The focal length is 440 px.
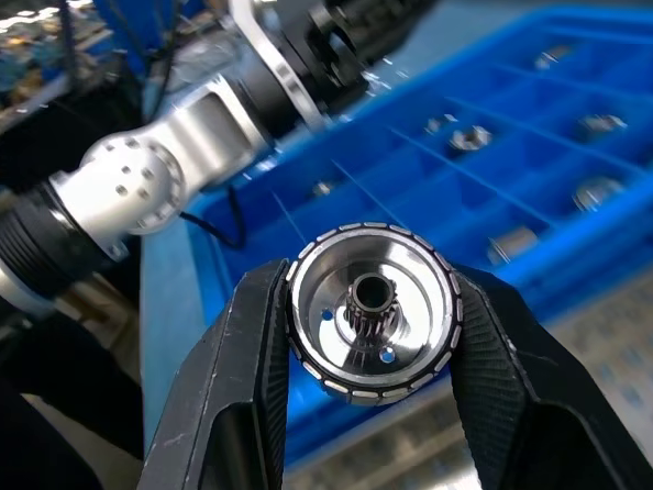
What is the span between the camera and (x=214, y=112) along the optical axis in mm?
228

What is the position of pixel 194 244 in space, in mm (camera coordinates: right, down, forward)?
(-90, -1, 288)

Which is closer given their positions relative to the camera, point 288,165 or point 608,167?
point 608,167

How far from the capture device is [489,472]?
0.232ft

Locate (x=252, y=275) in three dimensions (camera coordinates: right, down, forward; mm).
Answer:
(-15, 6, 87)

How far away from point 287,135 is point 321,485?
176 mm

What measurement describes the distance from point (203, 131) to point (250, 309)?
0.177 metres

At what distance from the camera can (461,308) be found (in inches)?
3.23

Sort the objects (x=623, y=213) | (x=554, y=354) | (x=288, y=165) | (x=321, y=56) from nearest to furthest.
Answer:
(x=554, y=354), (x=623, y=213), (x=321, y=56), (x=288, y=165)

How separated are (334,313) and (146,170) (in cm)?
16.3

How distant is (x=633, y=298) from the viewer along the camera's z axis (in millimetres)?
196

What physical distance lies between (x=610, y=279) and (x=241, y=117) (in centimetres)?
19.6

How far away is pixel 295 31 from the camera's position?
213 mm

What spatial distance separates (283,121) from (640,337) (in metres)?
0.196

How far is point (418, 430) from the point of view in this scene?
0.610 feet

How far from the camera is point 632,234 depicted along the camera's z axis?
188 millimetres

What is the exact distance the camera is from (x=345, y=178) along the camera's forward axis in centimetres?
32.9

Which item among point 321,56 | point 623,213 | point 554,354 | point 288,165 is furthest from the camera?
point 288,165

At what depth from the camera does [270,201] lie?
32.6 cm

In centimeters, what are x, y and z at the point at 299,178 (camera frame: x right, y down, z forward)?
(-2.1, -5.1, 32.9)

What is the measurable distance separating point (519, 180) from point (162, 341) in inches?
9.84

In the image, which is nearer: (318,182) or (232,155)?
(232,155)

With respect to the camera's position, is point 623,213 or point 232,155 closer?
point 623,213
